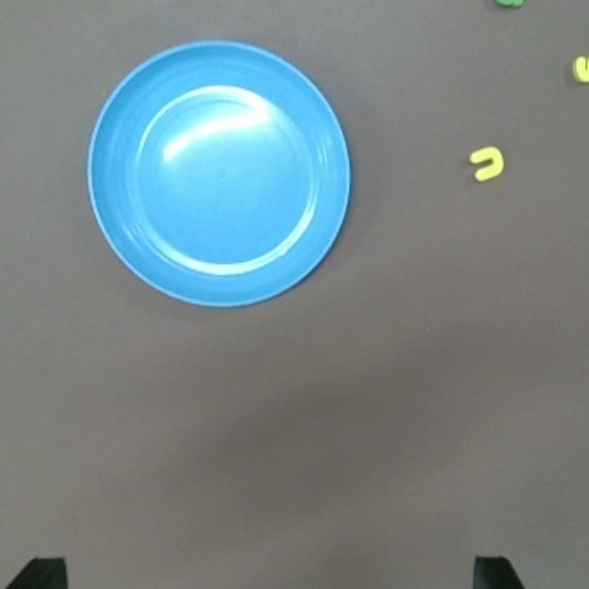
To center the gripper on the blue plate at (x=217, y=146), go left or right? Left.
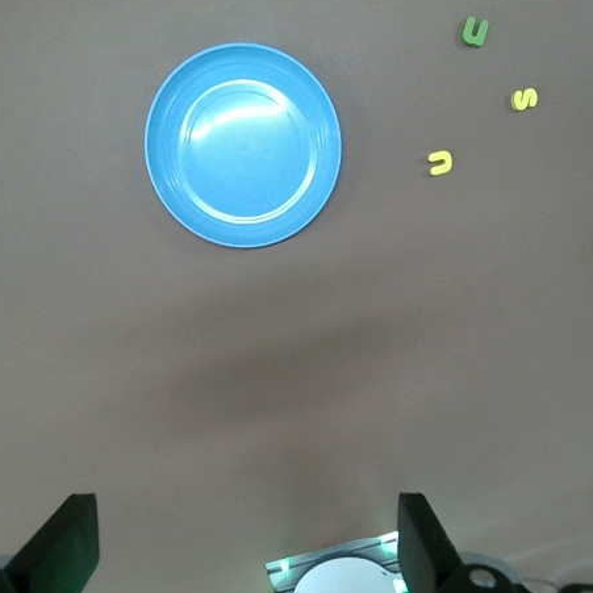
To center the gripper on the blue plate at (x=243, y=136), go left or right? Left.
